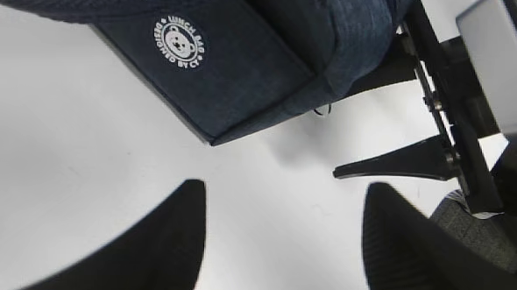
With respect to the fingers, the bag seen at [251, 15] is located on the left.
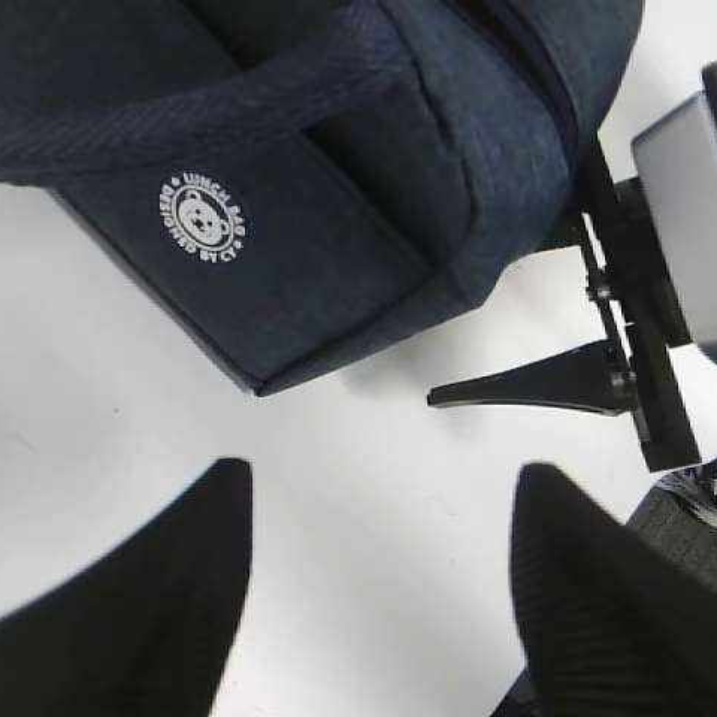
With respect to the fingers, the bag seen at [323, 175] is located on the left.
